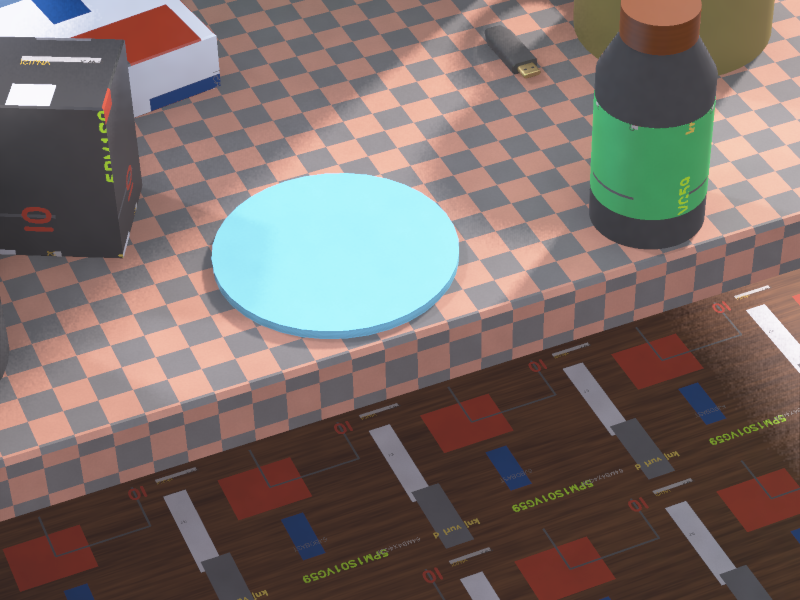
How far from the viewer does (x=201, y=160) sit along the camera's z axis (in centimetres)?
91.2

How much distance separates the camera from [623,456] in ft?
5.395

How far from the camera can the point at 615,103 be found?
0.825 m

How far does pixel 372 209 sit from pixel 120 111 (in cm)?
10.8

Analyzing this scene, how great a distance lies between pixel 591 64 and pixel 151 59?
192mm

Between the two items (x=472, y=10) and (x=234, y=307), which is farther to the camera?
(x=472, y=10)

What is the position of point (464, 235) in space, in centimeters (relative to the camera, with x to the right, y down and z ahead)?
(2.6, -2.6, 87.1)

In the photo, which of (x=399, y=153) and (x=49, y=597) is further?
(x=49, y=597)

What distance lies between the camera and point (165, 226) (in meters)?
0.879

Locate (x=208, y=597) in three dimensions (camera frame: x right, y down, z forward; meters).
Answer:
(-0.135, 0.210, 1.547)

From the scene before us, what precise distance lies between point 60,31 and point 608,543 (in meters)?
0.764

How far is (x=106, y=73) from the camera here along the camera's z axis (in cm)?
83.3

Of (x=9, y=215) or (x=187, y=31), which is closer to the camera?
(x=9, y=215)

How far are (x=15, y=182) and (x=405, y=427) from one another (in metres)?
0.856

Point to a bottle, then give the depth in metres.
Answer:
[652,126], 0.823 metres

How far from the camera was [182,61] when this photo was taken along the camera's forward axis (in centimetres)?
93.2

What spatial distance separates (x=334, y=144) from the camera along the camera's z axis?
91.9 cm

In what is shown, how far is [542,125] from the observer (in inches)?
36.45
